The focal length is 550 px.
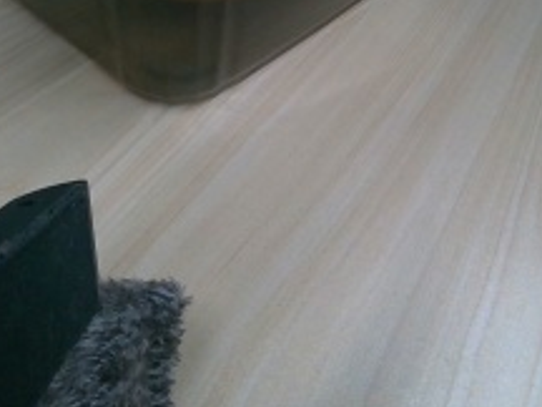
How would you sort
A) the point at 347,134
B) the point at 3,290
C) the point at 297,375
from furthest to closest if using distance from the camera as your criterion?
the point at 347,134 > the point at 297,375 > the point at 3,290

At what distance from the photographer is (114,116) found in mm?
214

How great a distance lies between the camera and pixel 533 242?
0.204 m

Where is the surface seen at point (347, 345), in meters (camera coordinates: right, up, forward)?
(0.024, -0.044, 0.173)

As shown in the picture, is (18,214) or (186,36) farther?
(186,36)

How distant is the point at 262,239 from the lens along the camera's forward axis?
191 mm

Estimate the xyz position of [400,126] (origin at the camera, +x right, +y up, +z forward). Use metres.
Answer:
(0.056, 0.033, 0.230)

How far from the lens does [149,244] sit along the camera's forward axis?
184mm

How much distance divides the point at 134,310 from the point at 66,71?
0.404 feet

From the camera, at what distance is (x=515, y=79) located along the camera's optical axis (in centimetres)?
25.8

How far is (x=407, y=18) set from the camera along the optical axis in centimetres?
27.6

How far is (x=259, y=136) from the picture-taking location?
218 mm

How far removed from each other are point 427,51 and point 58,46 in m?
0.171

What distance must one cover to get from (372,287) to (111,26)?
0.132 metres

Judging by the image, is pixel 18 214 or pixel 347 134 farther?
pixel 347 134

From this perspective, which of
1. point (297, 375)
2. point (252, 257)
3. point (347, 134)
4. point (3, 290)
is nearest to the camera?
point (3, 290)

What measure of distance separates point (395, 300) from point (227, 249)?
0.059 meters

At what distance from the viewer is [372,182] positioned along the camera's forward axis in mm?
211

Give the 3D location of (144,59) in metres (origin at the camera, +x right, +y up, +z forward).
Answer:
(-0.047, 0.054, 0.203)

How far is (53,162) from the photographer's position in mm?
199

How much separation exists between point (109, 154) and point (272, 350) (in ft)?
0.307

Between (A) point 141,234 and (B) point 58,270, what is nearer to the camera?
(B) point 58,270

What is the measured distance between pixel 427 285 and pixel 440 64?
122 millimetres
